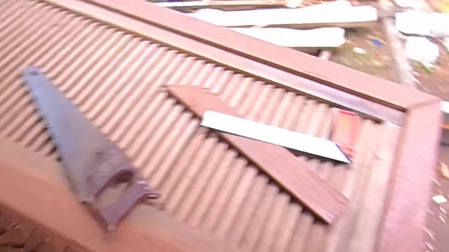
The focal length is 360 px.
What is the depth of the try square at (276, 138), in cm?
75.8
